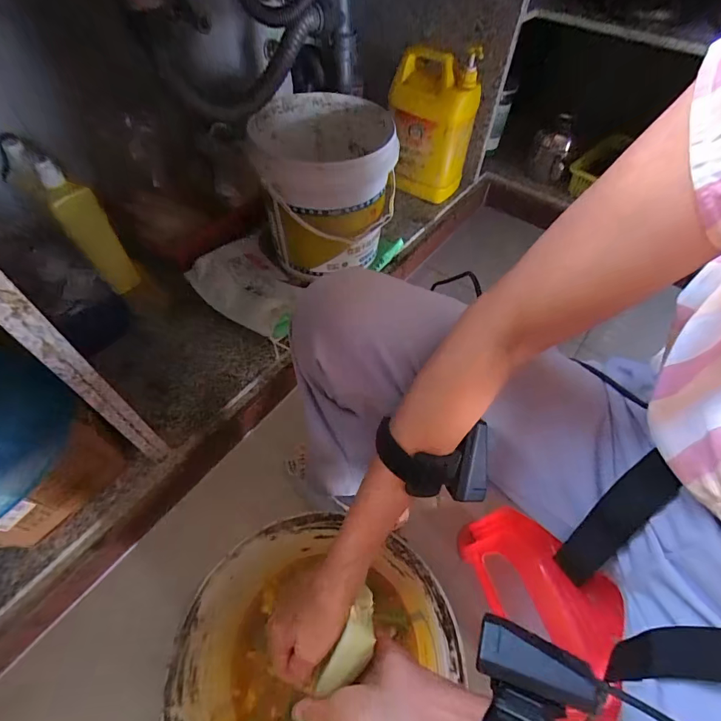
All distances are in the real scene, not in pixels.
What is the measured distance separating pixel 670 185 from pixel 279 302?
27.25 inches

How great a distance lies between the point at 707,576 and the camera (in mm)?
280

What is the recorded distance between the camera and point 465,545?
62.1 cm

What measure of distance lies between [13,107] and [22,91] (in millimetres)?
53

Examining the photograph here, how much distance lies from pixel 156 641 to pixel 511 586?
567mm

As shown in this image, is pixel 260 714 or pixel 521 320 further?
pixel 260 714

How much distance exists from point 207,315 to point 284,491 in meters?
0.371

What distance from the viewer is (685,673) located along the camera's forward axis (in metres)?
0.283

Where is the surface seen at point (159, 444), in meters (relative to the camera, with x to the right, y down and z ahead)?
(-0.294, 0.123, 0.579)

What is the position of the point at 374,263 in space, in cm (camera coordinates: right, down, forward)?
(2.9, -20.9, 85.2)

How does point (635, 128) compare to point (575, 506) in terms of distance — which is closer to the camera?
point (575, 506)

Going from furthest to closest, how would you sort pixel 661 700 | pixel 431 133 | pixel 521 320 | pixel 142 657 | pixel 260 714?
1. pixel 431 133
2. pixel 142 657
3. pixel 260 714
4. pixel 661 700
5. pixel 521 320

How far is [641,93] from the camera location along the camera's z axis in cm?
93.3

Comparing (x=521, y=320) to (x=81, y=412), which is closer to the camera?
(x=521, y=320)

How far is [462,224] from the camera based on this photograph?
1.008 metres

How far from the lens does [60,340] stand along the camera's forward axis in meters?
0.378

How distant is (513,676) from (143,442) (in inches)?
20.02

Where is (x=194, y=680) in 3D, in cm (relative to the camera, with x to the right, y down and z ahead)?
(-16.1, 30.9, 38.2)

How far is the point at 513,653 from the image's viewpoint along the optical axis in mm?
258

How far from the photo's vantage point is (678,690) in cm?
28.0

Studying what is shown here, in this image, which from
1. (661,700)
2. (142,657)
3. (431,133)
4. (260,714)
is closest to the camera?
(661,700)

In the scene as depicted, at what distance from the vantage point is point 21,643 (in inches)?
21.08
